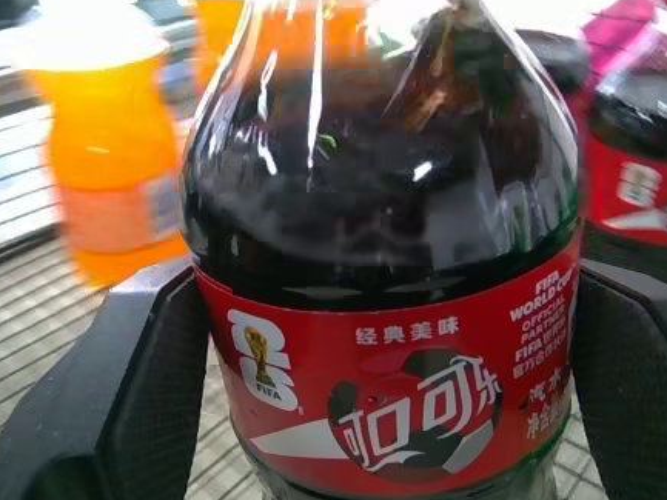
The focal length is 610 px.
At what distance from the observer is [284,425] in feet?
0.27

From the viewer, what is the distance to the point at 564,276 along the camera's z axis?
0.252 ft

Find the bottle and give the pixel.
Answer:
(387,225)

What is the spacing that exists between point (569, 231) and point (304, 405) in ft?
0.13

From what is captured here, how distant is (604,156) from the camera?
0.698 feet

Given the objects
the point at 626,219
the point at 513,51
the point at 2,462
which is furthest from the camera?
the point at 626,219

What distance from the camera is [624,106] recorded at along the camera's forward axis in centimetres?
20.5

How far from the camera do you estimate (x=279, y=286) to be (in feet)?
0.23

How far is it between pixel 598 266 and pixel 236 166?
55 mm

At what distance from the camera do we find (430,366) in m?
0.07

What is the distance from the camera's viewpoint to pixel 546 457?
9.2cm

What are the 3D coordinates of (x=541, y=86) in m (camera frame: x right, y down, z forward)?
(0.027, -0.021, 0.080)

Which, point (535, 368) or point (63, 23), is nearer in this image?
point (535, 368)

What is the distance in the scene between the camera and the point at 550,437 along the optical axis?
0.09m

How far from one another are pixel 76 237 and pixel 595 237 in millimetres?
215

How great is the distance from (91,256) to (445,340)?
23.4cm

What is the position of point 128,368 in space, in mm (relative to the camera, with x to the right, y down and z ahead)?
(-23, 13, 67)

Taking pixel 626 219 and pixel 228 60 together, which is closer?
pixel 228 60
